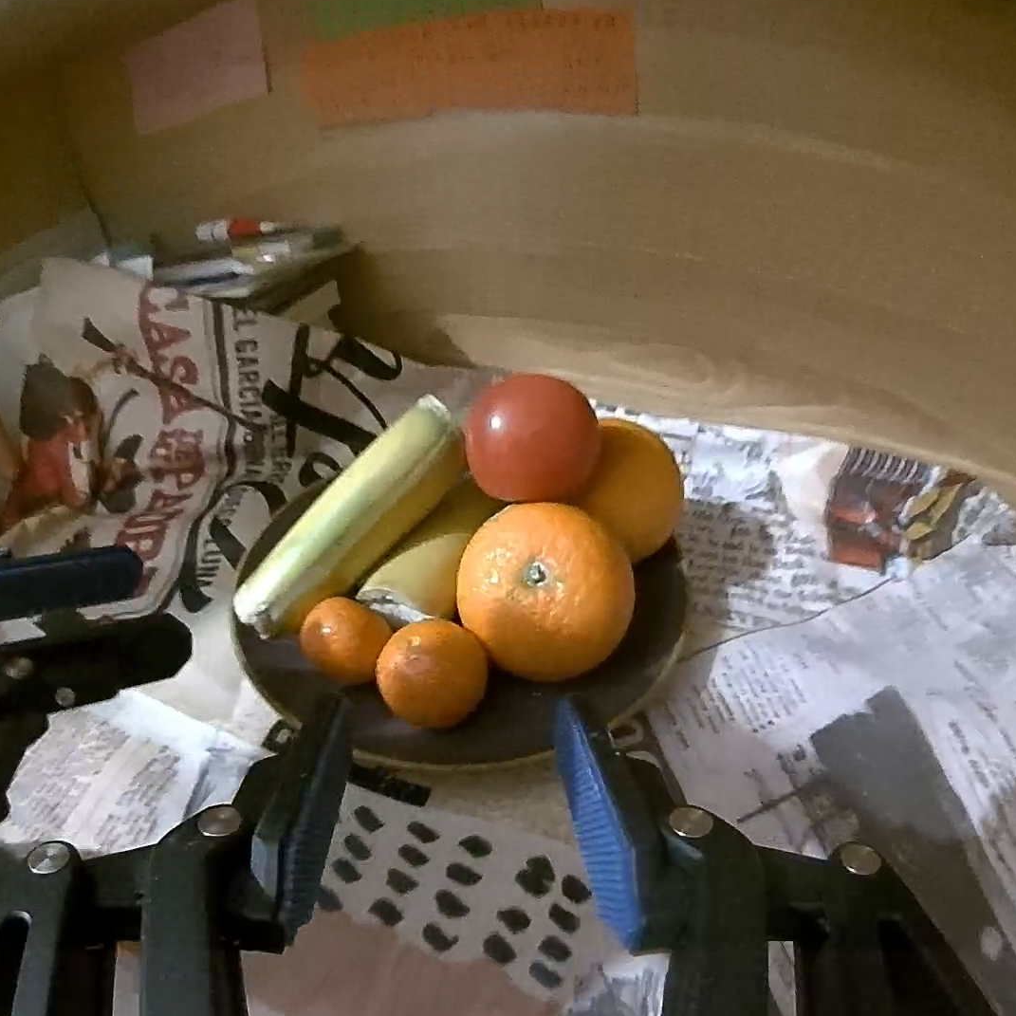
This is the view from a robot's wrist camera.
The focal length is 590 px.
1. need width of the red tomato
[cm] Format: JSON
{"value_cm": 4.8}
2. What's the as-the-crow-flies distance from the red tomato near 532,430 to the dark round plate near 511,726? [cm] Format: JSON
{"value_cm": 10.1}
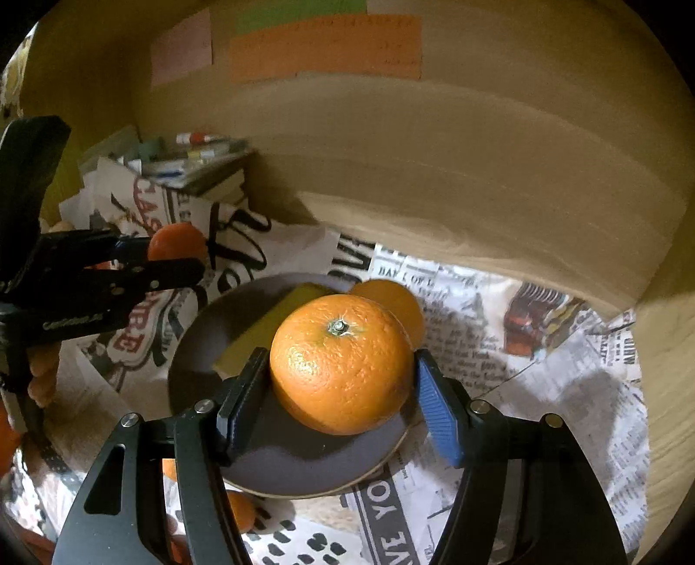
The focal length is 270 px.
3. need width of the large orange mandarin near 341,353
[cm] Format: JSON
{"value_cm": 5.7}
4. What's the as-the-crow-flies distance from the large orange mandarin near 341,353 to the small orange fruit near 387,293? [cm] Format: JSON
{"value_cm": 9.2}
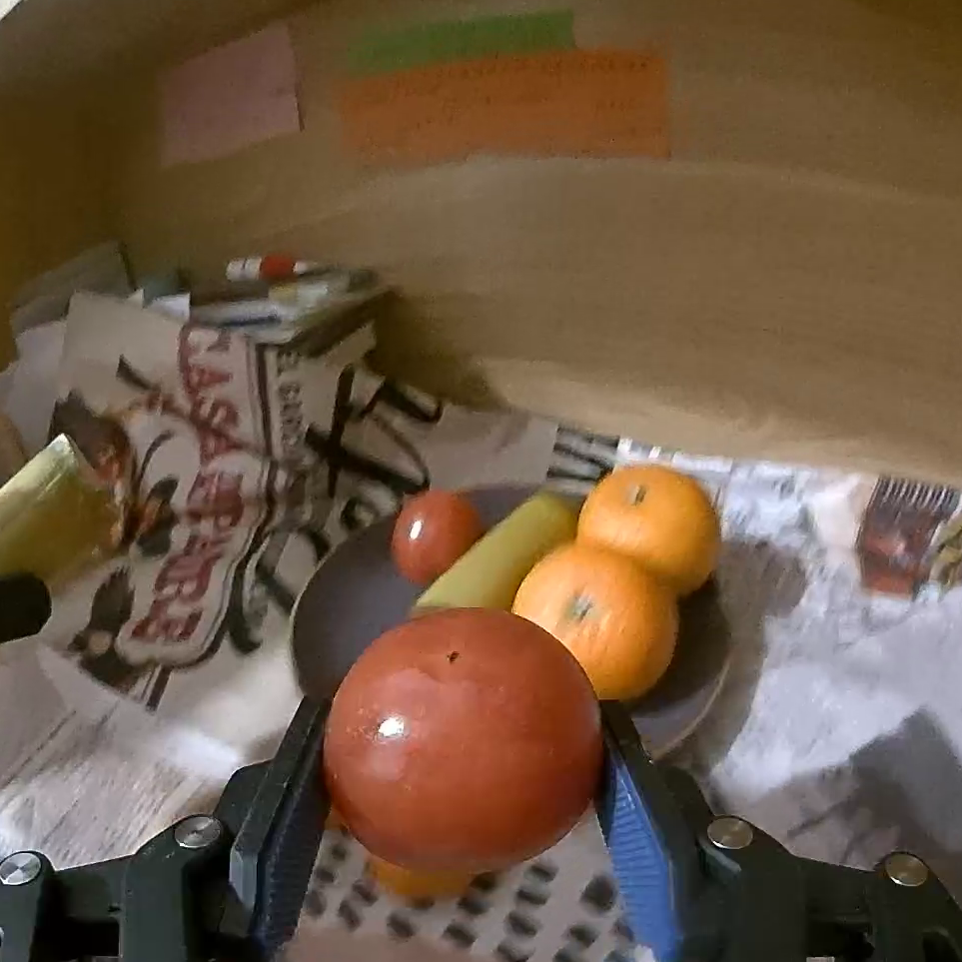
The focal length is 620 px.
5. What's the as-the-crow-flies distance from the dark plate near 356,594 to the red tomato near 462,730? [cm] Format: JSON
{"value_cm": 21.4}
